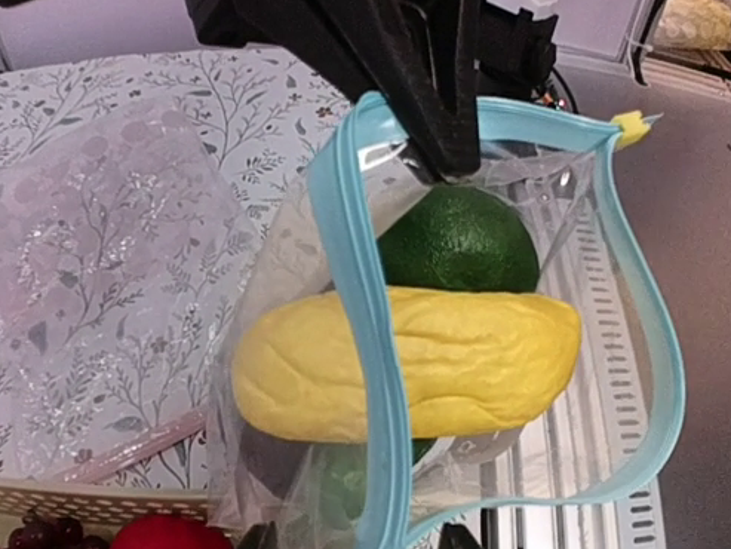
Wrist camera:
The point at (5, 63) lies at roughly 0.664 m from the camera.
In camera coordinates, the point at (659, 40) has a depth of 0.687 m.
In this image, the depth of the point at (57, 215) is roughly 0.439 m.
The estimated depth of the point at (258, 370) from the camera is 0.147 m.
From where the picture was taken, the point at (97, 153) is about 0.494 m away.
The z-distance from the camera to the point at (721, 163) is 0.531 m.
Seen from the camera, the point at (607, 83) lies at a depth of 0.615 m.
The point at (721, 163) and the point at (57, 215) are 0.775 m apart.
